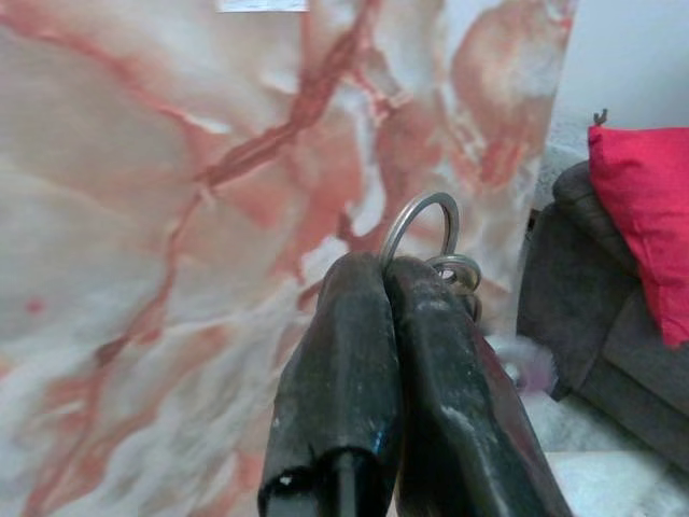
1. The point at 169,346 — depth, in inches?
Approximately 7.7 inches.
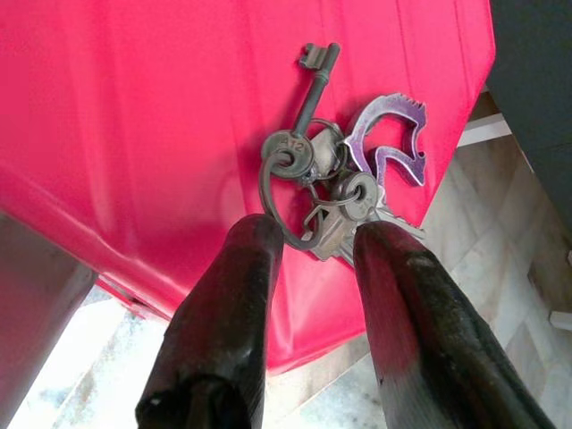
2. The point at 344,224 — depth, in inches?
Approximately 5.3 inches.
